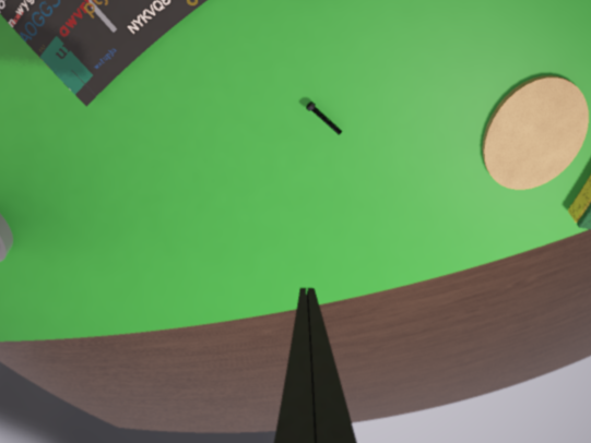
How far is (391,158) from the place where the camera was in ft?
0.80

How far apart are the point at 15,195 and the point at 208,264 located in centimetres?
19.3

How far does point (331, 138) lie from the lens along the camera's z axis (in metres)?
0.23

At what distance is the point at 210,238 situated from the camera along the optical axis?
0.30m

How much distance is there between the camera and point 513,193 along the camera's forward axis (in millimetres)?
266

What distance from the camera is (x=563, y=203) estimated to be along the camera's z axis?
275 mm

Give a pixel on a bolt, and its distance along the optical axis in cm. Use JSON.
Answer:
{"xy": [322, 117], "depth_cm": 21.6}

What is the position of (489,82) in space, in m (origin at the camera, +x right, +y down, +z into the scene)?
(0.127, -0.089, 0.200)

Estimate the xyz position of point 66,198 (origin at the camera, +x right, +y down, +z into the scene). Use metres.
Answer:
(-0.192, -0.018, 0.262)

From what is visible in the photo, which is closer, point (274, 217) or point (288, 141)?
point (288, 141)

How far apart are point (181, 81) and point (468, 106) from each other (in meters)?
0.18

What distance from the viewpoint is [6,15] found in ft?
0.48

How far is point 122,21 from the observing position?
0.534 ft

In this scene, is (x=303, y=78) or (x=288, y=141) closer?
(x=303, y=78)

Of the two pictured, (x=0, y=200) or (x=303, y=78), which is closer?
(x=303, y=78)

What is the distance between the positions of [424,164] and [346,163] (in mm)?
57

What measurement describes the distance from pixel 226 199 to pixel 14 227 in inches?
9.05

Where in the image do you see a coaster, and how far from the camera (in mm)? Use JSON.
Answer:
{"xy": [535, 132], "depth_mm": 220}

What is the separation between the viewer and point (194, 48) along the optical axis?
7.34 inches
